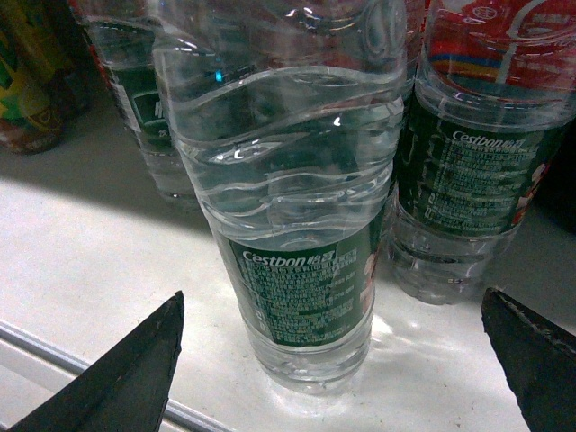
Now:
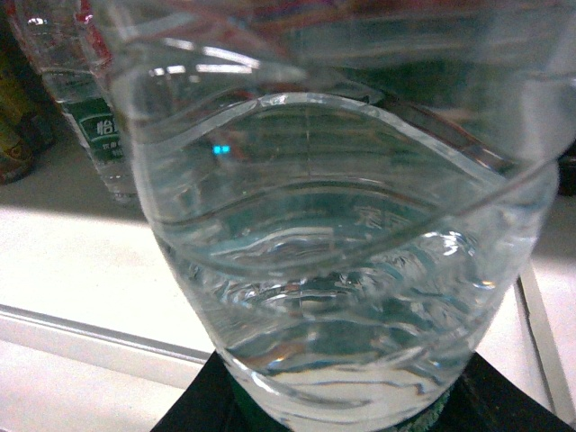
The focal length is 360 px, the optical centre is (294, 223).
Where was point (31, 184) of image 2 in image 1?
[59, 159]
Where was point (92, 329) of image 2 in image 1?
hidden
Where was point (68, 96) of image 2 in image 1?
[120, 60]
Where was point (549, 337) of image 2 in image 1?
out of view
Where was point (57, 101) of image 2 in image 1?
[103, 64]
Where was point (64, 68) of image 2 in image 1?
[119, 20]
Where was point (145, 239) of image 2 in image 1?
[200, 260]
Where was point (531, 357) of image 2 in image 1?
out of view
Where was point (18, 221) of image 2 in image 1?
[41, 209]
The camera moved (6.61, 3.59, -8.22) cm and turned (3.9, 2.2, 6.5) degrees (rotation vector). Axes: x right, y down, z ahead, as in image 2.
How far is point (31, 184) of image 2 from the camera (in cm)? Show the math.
Same point in image 1: (59, 159)
Lens distortion: small
Corrected for the turn = (59, 159) rotated by (-3.9, -2.2, -6.5) degrees = (36, 211)
Shift in y = 211 - 184 = 27 px
Pixels from centre = 211 - 223 = -12 px
Depth = (focal length * move down - pixels from centre * move ahead) / shift = (360 * 3.59 - (-12) * (-8.22)) / 27 = (1292.4 - 98.64) / 27 = 1193.76 / 27 = 44.2 cm
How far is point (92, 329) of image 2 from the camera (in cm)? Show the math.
Same point in image 1: hidden, so can't triangulate
Depth by eye: about 26.4 cm
